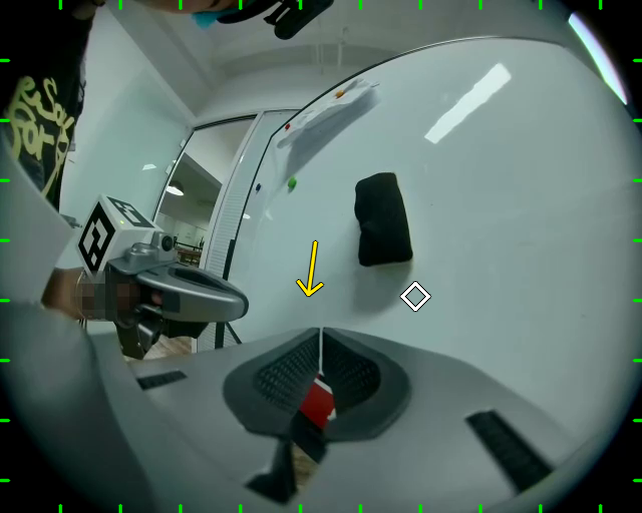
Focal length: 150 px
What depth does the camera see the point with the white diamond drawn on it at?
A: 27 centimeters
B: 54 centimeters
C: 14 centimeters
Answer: C
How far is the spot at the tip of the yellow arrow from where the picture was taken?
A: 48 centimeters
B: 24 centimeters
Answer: B
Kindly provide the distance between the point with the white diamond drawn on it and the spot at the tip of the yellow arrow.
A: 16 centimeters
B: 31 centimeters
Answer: A
